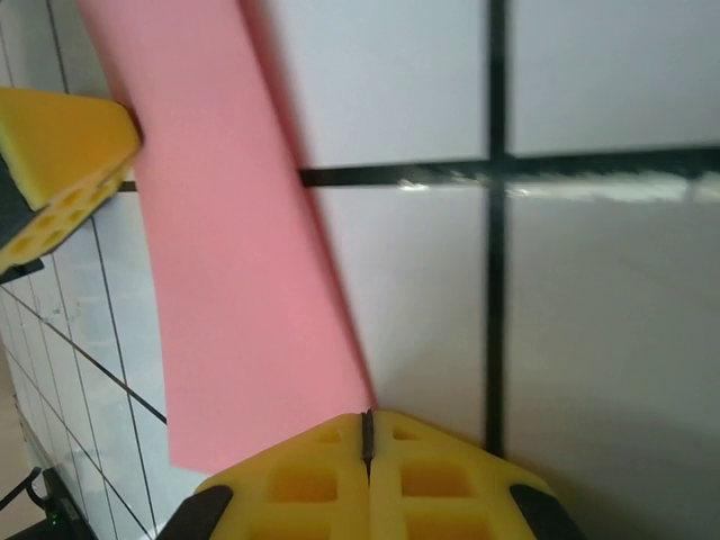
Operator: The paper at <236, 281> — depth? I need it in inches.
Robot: 4.8
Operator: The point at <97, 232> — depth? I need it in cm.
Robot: 20.4
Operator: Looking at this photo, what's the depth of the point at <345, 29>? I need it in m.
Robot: 0.079
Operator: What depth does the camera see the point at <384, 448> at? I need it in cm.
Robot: 7.4
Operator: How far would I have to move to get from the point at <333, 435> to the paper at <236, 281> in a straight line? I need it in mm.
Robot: 59
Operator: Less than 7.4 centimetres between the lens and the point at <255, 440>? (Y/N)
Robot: N
